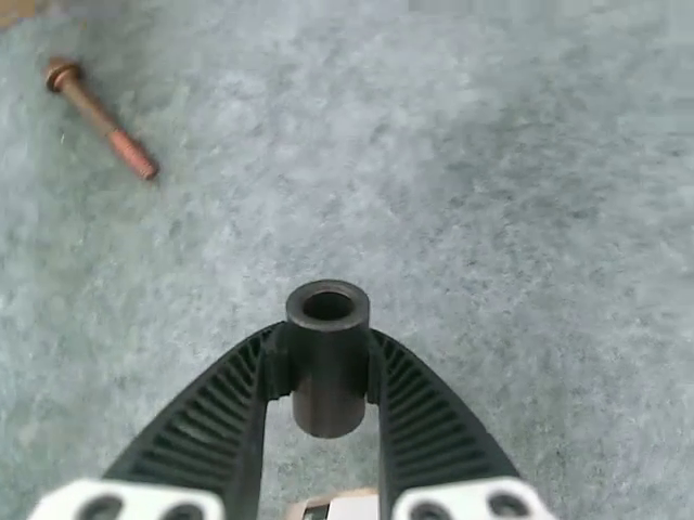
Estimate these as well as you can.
The black sleeve at [328, 374] is approximately 2.5cm in width.
In real life, the black sleeve at [328, 374] is about 4.1cm long.
